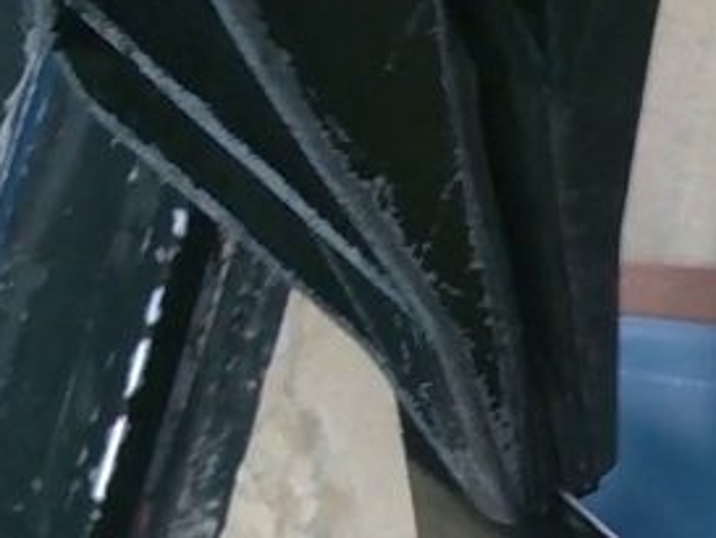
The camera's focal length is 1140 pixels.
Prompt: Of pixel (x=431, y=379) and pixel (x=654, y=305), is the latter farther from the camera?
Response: yes

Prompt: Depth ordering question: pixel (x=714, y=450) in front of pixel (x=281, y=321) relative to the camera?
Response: yes

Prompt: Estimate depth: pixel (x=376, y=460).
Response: 0.238 m

